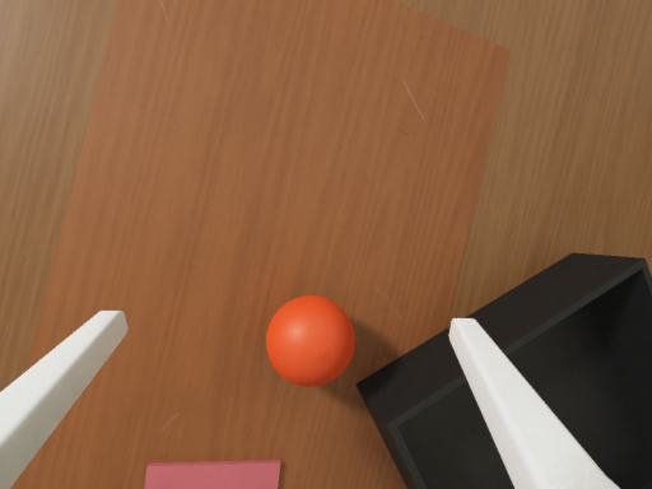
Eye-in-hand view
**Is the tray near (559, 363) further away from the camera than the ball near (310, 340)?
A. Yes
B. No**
A

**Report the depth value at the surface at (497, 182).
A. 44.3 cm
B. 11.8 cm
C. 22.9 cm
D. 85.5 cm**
C

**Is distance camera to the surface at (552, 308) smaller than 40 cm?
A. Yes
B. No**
A

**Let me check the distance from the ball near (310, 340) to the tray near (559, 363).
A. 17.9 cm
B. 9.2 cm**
A

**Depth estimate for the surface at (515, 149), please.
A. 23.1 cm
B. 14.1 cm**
A

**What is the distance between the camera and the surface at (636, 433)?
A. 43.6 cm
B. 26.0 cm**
B

